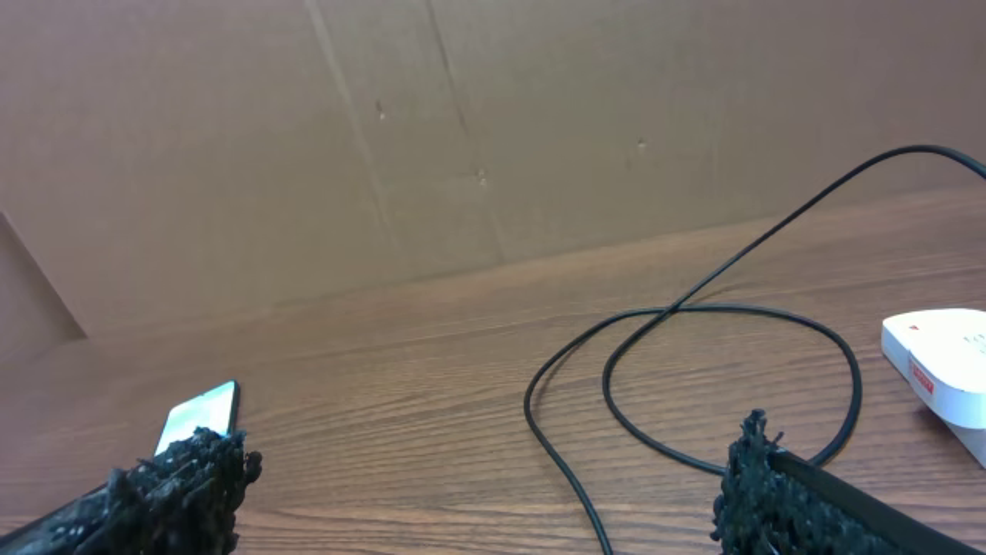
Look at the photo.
Work out how far left or right the white plug is from the claw. Answer in a sentence.
In the left-right direction, the white plug is displaced from the claw by 26.5 cm right.
Tool tip moves 11 cm along its heading. Still short of the white plug afterwards? Return a boolean.
true
